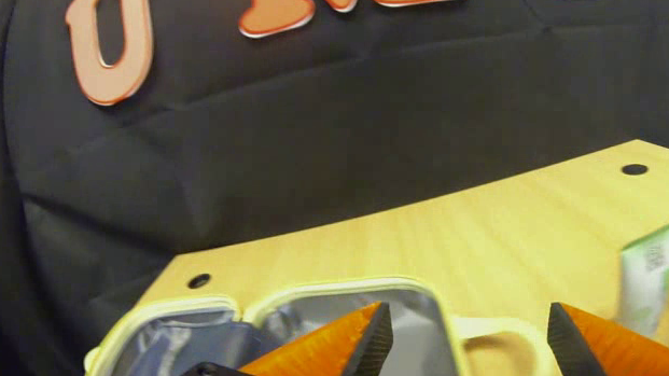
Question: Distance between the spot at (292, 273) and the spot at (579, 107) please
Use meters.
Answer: 0.641

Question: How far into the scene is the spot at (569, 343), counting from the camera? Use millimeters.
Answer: 92

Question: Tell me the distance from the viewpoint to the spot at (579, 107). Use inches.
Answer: 20.3

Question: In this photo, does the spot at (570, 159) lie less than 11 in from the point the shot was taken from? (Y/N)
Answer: N

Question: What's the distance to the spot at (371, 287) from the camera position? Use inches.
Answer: 14.2

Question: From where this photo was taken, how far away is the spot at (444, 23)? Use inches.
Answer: 19.0

